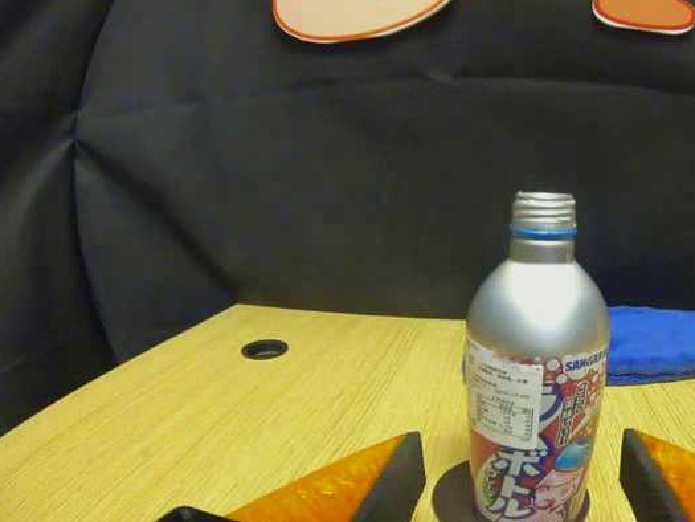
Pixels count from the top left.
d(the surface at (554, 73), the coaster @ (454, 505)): 46.6 centimetres
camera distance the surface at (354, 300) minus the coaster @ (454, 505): 39.4 centimetres
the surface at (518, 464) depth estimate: 14.8 centimetres
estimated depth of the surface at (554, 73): 38.4 centimetres
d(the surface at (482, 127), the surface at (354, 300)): 30.7 centimetres
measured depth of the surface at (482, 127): 44.0 centimetres
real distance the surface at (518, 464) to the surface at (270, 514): 10.7 centimetres
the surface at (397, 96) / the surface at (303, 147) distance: 14.4 centimetres
